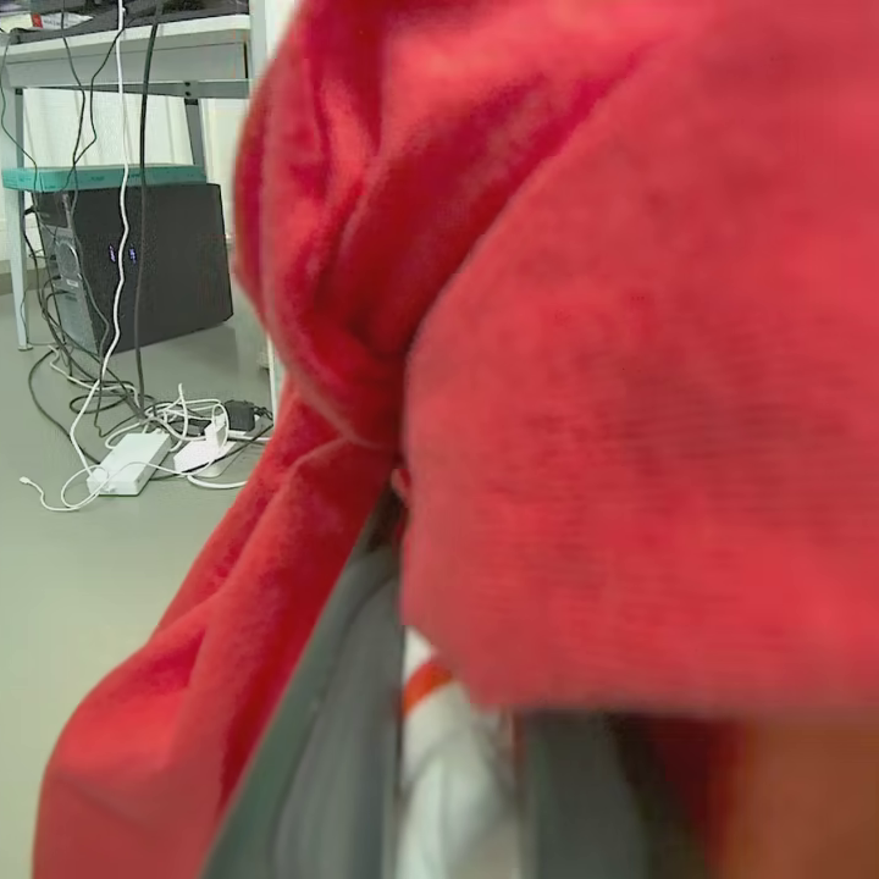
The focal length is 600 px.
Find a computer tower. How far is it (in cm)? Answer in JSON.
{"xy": [173, 248], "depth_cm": 200.0}
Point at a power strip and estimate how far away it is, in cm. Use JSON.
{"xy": [125, 471], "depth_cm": 117.8}
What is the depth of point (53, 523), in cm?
105.1
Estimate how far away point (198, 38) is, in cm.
88.1
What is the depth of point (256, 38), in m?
0.699
